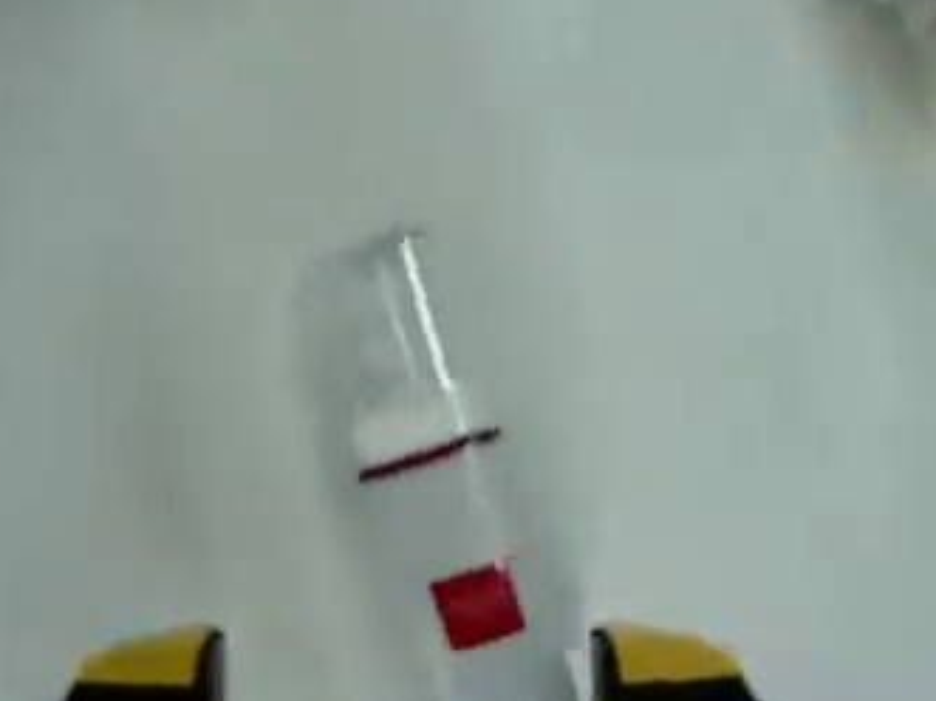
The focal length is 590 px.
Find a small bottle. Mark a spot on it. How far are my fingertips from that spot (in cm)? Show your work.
Where the fingertips would meet: at (456, 614), depth: about 12.8 cm
Small bottle: at (434, 504), depth: about 13.1 cm
Forward = object depth - fingertip depth = 13.1 - 12.8 = 0.3 cm
Right of the fingertips: about -0.5 cm
Down from the fingertips: about -2.6 cm
Total distance = sqrt(forward^2 + right^2 + down^2) = sqrt(0.3^2 + (-0.5)^2 + (-2.6)^2) = 2.7 cm
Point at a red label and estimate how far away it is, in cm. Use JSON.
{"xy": [476, 603], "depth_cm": 12.8}
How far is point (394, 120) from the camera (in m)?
0.14
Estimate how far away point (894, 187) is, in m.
0.14
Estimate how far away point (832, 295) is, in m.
0.14
